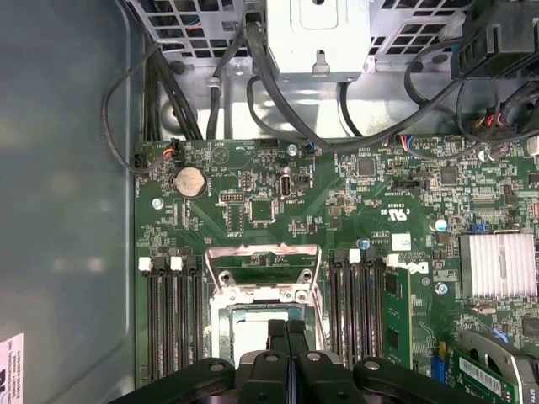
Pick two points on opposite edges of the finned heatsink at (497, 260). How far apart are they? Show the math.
True size ≈ 4.2 cm
Edges: (497, 234), (499, 297)
Size in pixels = √((499 − 497)² + (297 − 234)²) = 63 px
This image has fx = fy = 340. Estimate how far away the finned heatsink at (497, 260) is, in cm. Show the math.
Distance from the camera = focal length × true size / size in pixels = 340 × 4.2 / 63 = 22.7 cm
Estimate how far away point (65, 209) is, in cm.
15.4
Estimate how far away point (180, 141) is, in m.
0.235
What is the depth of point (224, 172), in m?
0.234
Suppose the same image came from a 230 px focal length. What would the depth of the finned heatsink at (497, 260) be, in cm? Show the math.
Distance from the camera = focal length × true size / size in pixels = 230 × 4.2 / 63 = 15.3 cm
